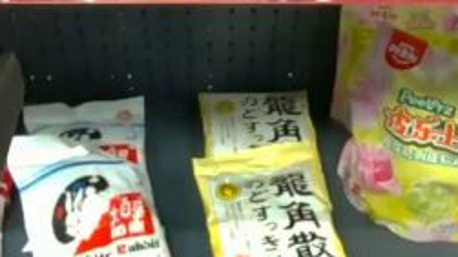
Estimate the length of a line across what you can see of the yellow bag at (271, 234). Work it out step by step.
Physical span ~ 11.3 cm
Opposite edges: (213, 246), (331, 223)
Apparent span = sqrt((331 - 213)**2 + (246 - 223)**2) = 120 px
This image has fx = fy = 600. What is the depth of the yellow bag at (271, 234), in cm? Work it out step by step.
Distance from the camera = focal length * physical span / apparent span = 600 * 11.3 / 120 = 56.5 cm
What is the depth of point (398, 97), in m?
0.52
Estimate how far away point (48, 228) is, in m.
0.54
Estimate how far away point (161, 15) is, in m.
0.62
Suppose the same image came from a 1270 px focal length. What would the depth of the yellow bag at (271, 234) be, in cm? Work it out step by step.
Distance from the camera = focal length * physical span / apparent span = 1270 * 11.3 / 120 = 119.6 cm
